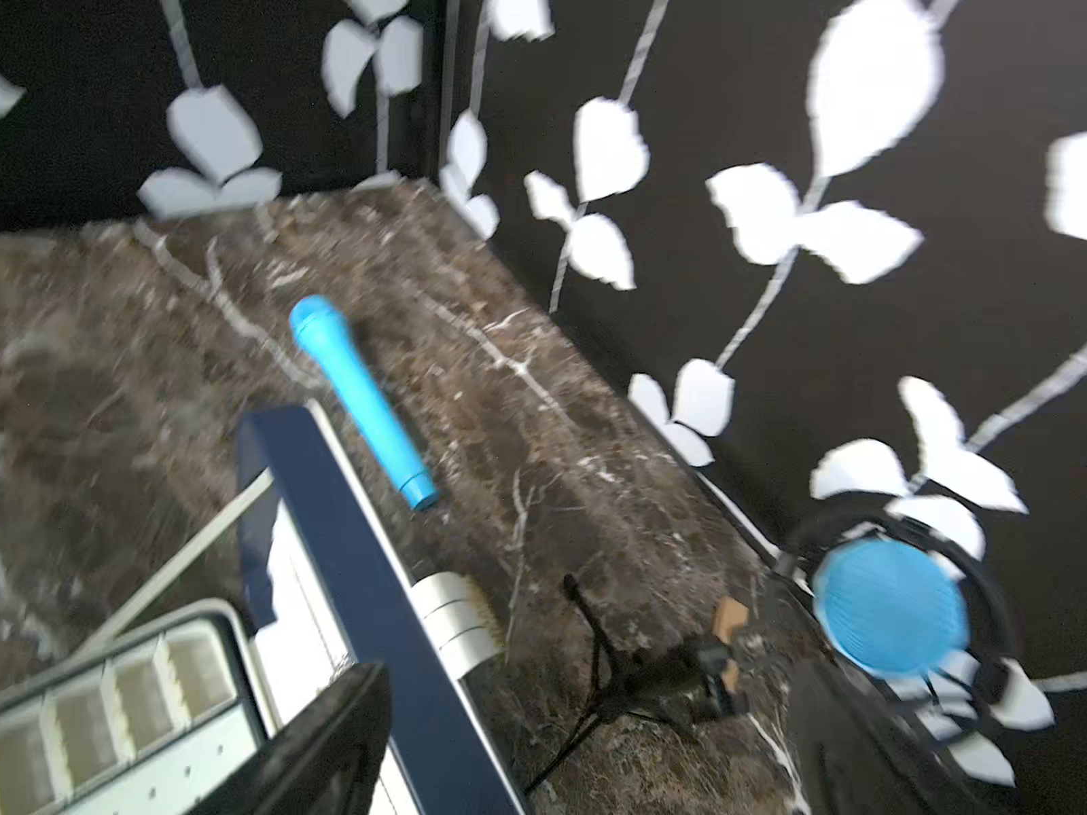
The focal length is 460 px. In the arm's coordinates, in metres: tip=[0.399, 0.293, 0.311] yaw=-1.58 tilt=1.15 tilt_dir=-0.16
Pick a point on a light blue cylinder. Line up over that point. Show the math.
Light blue cylinder: pixel (361, 403)
Spot straight below the gripper: (449, 762)
Error right in the picture ≈ -0.128 m
Error up in the picture ≈ 0.248 m
Picture right, in the arm's axes = (cos(yaw), sin(yaw)) = (cos(-1.58), sin(-1.58)) = (-0.009, -1.000)
Picture up, in the arm's axes = (-sin(yaw), cos(yaw)) = (1.000, -0.009)
Move = error right × picture right + error up × picture up = -0.128 × (-0.009, -1.000) + 0.248 × (1.000, -0.009) = (0.249, 0.126) m
New position = tip + move = (0.399, 0.293) + (0.249, 0.126) = (0.648, 0.419) m
Distance to move = √(0.249² + 0.126²) = 0.279 m
Lined up to begin with (within 0.02 m)? 0.279 ≥ 0.02, so no
